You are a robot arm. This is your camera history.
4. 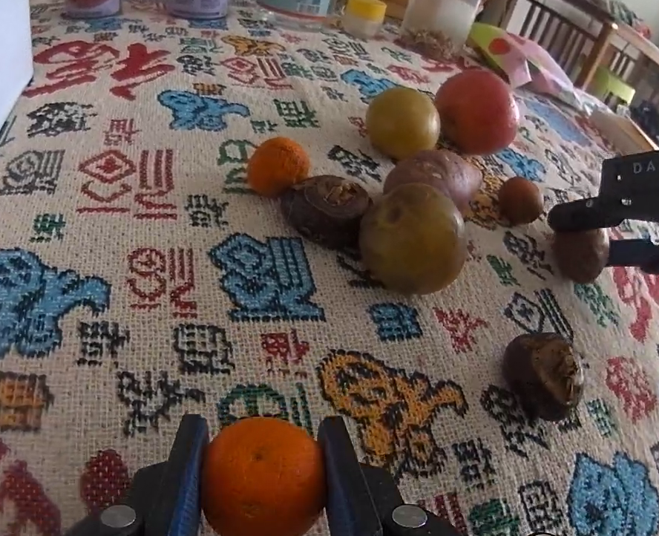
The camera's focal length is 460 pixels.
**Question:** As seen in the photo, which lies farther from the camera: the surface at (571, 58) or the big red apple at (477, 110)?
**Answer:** surface at (571, 58)

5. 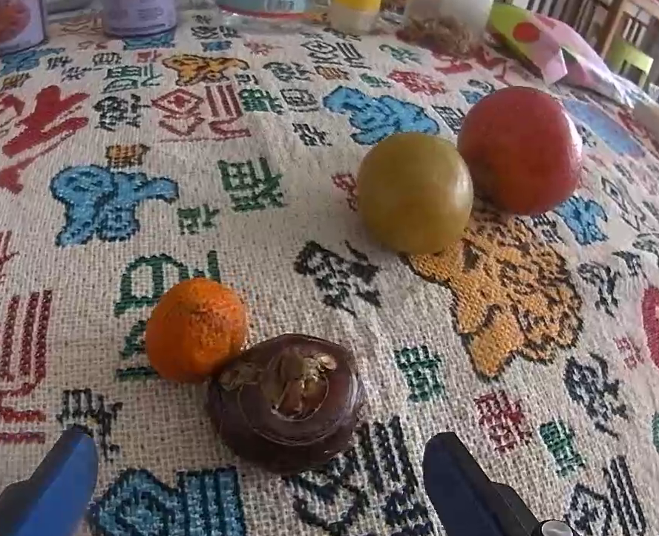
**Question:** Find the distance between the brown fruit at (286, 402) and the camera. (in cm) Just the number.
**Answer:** 11.6

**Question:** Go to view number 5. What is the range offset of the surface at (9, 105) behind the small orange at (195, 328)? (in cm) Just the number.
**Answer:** 11.1

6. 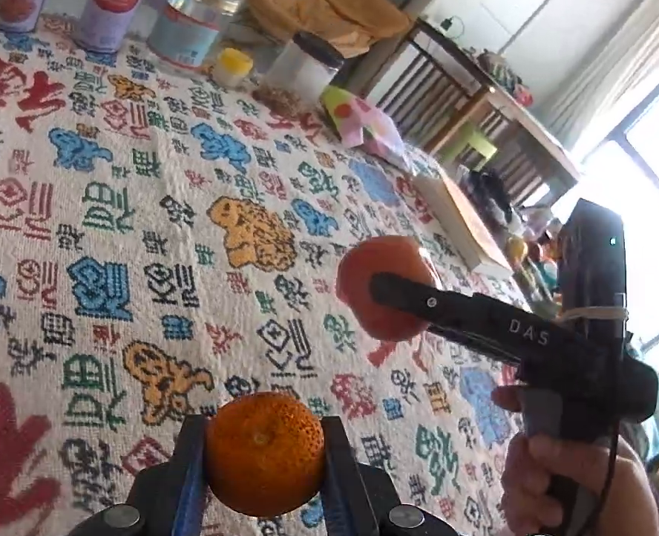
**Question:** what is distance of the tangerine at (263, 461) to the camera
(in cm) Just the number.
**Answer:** 9.8

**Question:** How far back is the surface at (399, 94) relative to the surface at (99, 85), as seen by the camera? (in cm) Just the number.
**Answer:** 202.4

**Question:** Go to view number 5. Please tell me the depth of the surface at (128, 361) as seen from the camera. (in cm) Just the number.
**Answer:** 13.6

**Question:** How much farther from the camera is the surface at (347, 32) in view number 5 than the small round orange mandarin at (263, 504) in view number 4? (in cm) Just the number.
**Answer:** 30.1

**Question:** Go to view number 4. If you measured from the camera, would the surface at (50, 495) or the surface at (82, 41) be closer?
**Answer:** surface at (50, 495)

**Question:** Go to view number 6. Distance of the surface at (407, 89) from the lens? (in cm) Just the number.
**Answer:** 241.9

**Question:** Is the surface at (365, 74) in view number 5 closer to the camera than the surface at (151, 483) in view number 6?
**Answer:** no

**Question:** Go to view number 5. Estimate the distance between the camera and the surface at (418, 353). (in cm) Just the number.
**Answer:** 16.1

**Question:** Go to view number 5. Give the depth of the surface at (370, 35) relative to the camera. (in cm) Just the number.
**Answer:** 39.7

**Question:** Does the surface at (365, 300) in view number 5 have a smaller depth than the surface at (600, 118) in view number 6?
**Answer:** yes

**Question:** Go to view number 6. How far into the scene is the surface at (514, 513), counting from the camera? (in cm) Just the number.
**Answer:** 23.3

